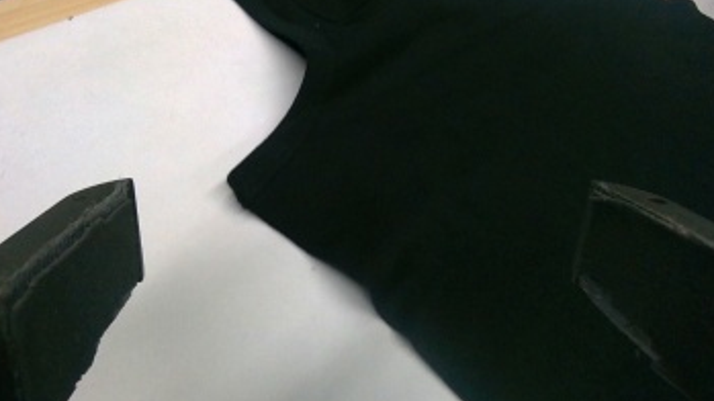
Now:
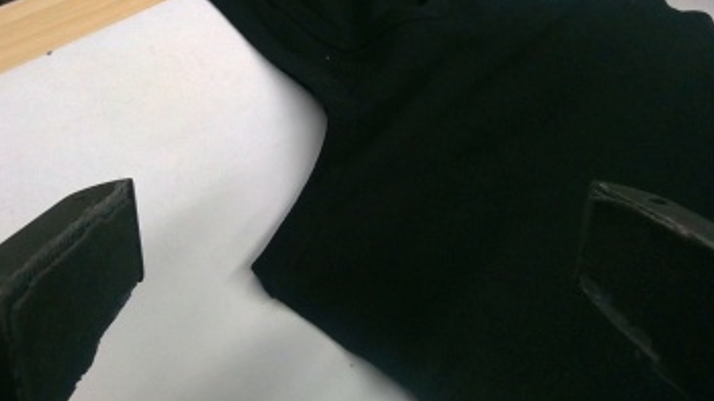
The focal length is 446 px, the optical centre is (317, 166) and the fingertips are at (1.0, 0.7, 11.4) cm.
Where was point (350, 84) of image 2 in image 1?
[334, 44]
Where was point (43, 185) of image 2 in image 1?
[53, 116]
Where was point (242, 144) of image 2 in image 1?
[231, 90]
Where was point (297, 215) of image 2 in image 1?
[273, 144]
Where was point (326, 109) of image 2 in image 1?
[308, 63]
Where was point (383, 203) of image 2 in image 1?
[355, 137]
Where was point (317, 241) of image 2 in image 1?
[290, 163]
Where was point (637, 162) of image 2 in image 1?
[609, 118]
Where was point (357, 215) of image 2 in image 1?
[329, 145]
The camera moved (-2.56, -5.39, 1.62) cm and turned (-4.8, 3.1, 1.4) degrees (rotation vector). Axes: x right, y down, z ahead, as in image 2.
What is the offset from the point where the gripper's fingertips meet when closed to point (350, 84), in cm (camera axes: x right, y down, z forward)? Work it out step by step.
Match in image 1: (334, 44)
Lens distortion: small
Corrected for the turn = (334, 44) rotated by (4.8, -3.1, -1.4) degrees = (306, 3)
Shift in y = 3 - 84 = -81 px
Pixels from centre = 3 - 166 = -163 px
Depth = (focal length * move down - pixels from centre * move ahead) / shift = (446 * (-5.39) - (-163) * 1.62) / (-81) = (-2403.94 - (-264.06)) / (-81) = -2139.88 / (-81) = 26.4 cm
Right of the camera = (x - centre x) * depth / focal length = (350 - 317) * 26.4 / 446 = 2.0 cm
Down from the camera = (y - centre y) * depth / focal length = (84 - 166) * 26.4 / 446 = -4.9 cm
Offset = (right, down, depth) - fingertips = (2.0, -4.9, 26.4) - (1.0, 0.7, 11.4) = (1.0, -5.6, 15.0) cm
Would closing now pinch that exact spot? no
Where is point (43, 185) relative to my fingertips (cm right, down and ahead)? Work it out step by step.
Match in image 1: (53, 116)
Lens distortion: small
Corrected for the turn = (53, 116) rotated by (4.8, -3.1, -1.4) degrees = (14, 82)
Shift in y = 82 - 185 = -103 px
Pixels from centre = 82 - 166 = -84 px
Depth = (focal length * move down - pixels from centre * move ahead) / shift = (446 * (-5.39) - (-84) * 1.62) / (-103) = (-2403.94 - (-136.08)) / (-103) = -2267.86 / (-103) = 22.0 cm
Right of the camera ~ -13.7 cm
Down from the camera ~ 0.9 cm
Offset = (right, down, depth) - fingertips = (-13.7, 0.9, 22.0) - (1.0, 0.7, 11.4) = (-14.7, 0.2, 10.6) cm
Would closing now pinch that exact spot? no
